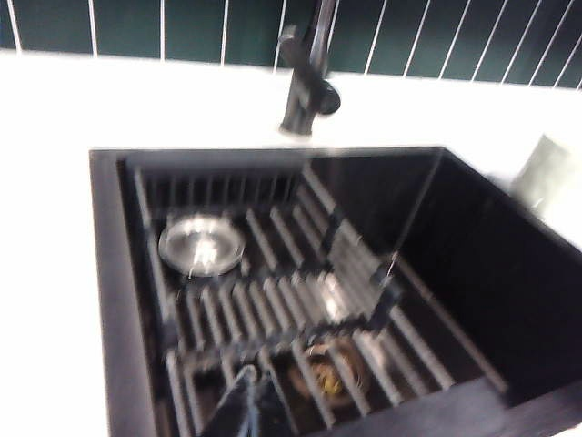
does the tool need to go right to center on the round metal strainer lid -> No
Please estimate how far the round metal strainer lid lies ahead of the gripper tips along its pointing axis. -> 293 mm
